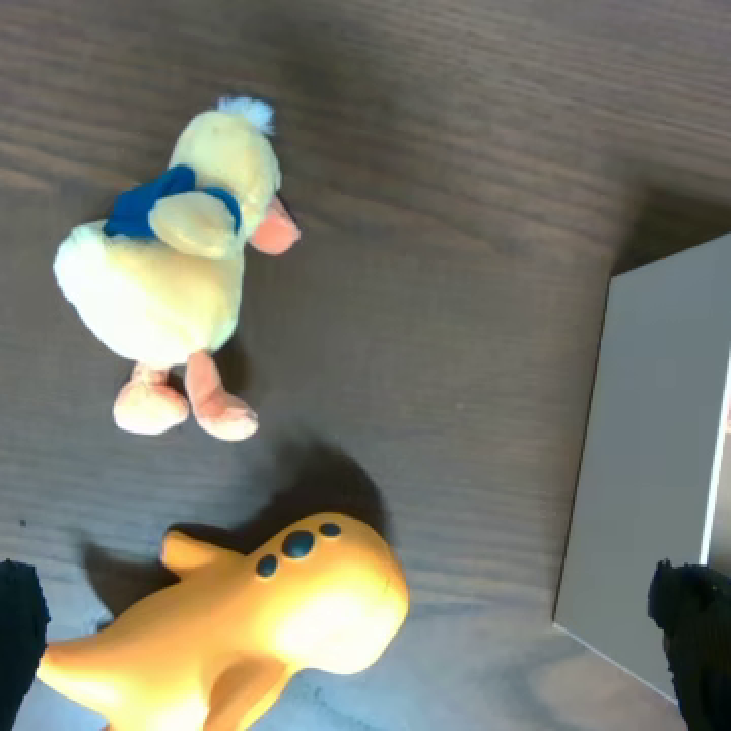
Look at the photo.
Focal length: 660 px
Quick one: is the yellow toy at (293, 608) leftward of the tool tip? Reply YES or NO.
YES.
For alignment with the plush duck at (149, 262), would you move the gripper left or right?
left
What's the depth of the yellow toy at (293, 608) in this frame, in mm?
258
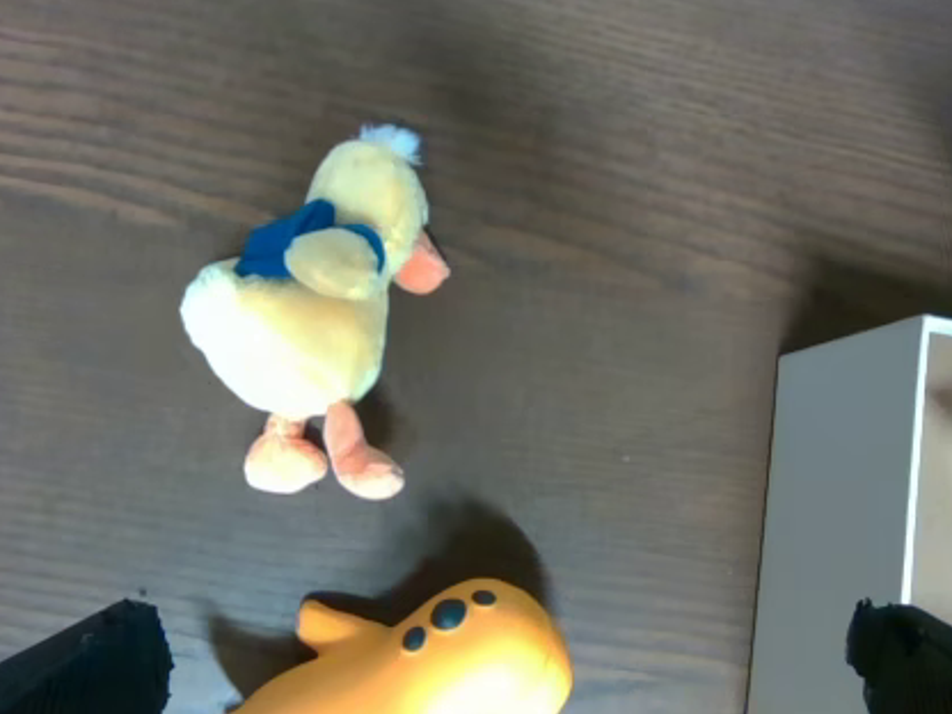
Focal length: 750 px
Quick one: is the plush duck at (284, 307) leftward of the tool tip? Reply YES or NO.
YES.
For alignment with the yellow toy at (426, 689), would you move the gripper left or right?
left
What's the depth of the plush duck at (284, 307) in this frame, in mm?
266
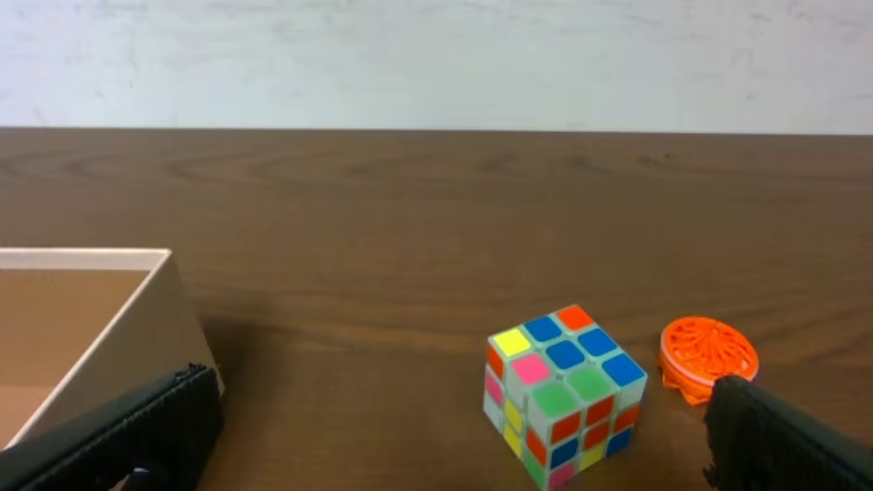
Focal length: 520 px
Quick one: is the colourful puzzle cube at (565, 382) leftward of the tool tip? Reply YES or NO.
NO.
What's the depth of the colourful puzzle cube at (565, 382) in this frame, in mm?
233
